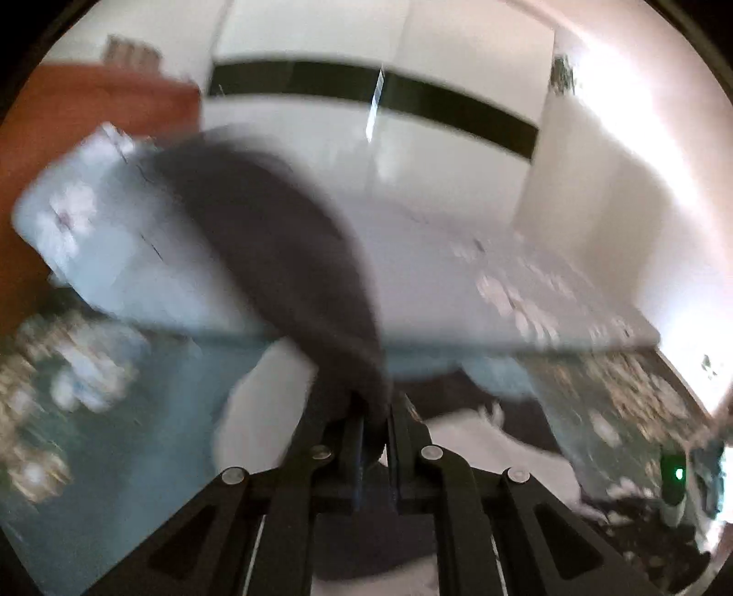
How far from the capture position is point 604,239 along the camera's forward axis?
1.89 metres

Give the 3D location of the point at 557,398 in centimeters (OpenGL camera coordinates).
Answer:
(33.1, -13.7, -40.3)

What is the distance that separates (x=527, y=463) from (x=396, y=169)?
60.96 inches

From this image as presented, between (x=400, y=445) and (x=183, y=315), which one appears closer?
(x=400, y=445)

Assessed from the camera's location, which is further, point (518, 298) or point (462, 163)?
point (462, 163)

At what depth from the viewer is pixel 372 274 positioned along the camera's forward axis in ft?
1.74

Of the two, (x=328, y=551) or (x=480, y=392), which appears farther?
(x=480, y=392)

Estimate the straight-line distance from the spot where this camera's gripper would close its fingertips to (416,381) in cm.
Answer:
26.6

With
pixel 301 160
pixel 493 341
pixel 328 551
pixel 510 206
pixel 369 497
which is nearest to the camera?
pixel 328 551

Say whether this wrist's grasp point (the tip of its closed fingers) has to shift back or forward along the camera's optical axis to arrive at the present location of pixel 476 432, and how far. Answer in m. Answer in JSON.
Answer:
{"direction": "forward", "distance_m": 0.167}

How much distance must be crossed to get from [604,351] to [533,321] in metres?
0.30

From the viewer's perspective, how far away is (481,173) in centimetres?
147.8

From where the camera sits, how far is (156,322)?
1.161 ft

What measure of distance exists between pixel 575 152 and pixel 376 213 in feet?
9.45

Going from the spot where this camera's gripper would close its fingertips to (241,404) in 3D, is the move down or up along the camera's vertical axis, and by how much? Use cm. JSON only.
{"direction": "down", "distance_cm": 6.2}

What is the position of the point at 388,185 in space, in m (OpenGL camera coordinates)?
(0.103, 0.770, -1.466)

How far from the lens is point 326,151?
4.306 ft

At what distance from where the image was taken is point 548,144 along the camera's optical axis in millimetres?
2166

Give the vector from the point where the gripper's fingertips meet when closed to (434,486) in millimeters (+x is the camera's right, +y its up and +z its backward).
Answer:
(17, -8, 68)

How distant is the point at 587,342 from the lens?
1.704 feet

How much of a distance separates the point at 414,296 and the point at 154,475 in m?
0.46

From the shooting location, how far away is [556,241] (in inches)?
101.45

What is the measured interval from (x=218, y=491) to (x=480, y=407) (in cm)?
33.3

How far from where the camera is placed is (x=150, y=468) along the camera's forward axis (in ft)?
0.63

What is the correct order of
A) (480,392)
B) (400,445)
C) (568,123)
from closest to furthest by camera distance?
(400,445), (480,392), (568,123)

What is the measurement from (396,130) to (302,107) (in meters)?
0.54

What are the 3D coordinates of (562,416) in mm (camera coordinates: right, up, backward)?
(319, -159, -366)
